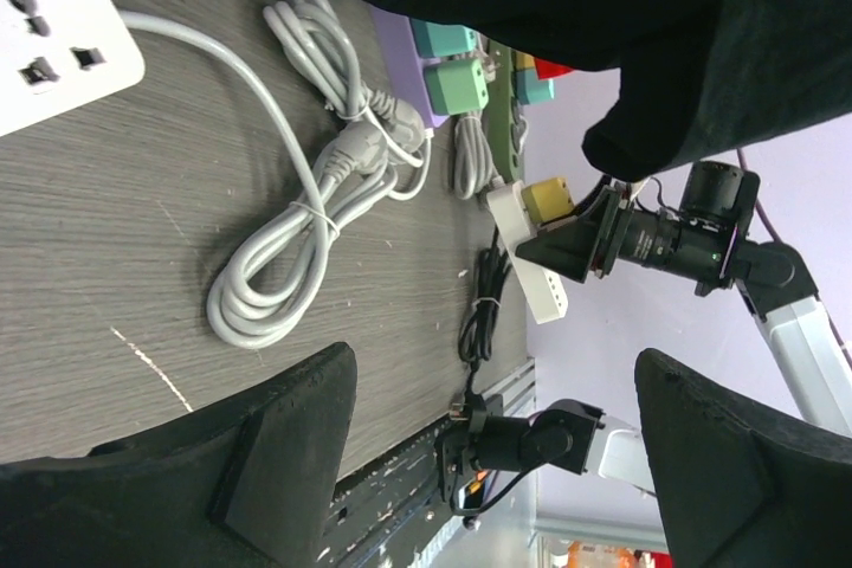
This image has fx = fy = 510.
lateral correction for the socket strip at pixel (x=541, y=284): right
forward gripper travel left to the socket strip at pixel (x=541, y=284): 27.2 cm
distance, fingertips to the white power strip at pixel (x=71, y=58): 17.8 cm
